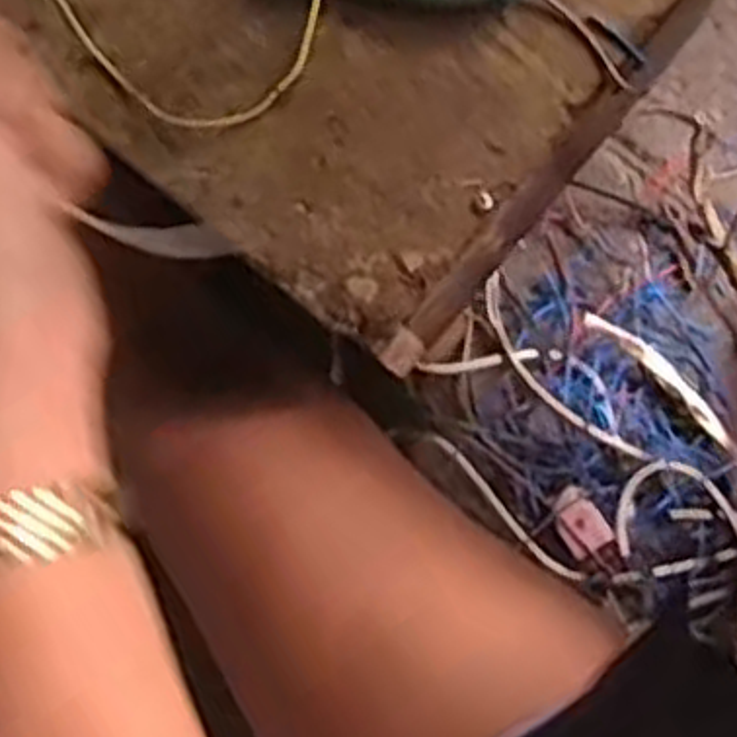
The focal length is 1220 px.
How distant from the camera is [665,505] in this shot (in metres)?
0.77

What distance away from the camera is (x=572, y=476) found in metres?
0.79

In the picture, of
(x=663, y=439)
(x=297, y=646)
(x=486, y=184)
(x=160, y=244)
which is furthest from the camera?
(x=663, y=439)

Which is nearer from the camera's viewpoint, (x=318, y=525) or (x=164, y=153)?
(x=164, y=153)

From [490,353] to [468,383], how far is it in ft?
0.08

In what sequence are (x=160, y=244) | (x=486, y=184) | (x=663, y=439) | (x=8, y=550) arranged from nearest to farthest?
1. (x=8, y=550)
2. (x=160, y=244)
3. (x=486, y=184)
4. (x=663, y=439)

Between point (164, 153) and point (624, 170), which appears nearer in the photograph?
point (164, 153)

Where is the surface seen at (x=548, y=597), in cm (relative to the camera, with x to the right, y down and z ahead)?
(8.8, 11.0, 59.7)

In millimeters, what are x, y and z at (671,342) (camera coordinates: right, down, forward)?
(201, -17, 794)

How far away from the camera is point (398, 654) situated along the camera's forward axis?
22.80 inches

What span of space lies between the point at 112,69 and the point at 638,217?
414 millimetres

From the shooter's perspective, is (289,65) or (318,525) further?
(318,525)

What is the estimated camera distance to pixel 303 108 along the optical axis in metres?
0.52

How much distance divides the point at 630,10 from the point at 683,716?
30.4 cm

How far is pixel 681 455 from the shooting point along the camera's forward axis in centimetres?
77.7

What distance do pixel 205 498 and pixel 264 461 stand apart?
32 mm

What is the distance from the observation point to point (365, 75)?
51.5cm

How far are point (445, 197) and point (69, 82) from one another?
17.0 cm

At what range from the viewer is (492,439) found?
79.4 cm

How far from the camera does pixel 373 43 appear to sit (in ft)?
1.69

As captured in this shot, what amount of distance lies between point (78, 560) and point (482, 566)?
30.5 centimetres

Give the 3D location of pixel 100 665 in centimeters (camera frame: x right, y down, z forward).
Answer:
(-6.8, 7.6, 33.0)

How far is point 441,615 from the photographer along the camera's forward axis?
585 mm
